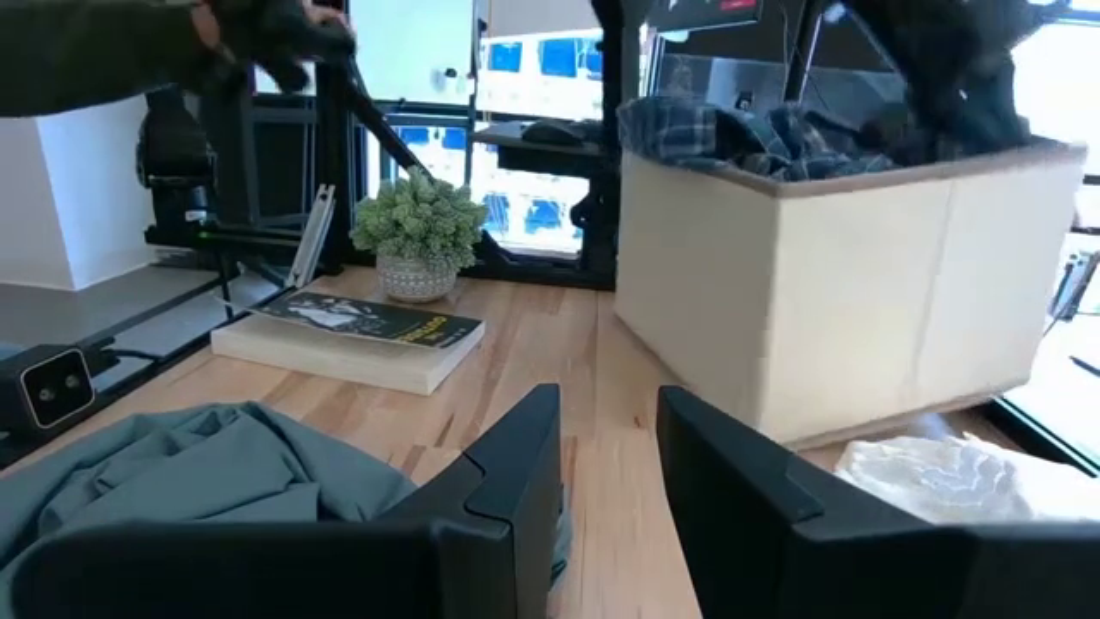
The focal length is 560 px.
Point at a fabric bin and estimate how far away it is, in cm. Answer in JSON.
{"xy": [834, 300], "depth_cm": 37.9}
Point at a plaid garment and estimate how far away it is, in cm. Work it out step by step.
Location: (693, 134)
Edge pixels: (622, 135), (965, 148)
Size in pixels = √((965 - 622)² + (148 - 135)²) = 343 px
True size ≈ 28.0 cm
Distance = focal length · true size / size in pixels = 560 · 28.0 / 343 = 45.7 cm
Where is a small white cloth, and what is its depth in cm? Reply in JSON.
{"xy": [956, 480], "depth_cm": 32.8}
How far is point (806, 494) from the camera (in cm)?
6.3
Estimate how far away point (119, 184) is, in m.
2.699
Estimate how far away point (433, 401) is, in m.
0.462
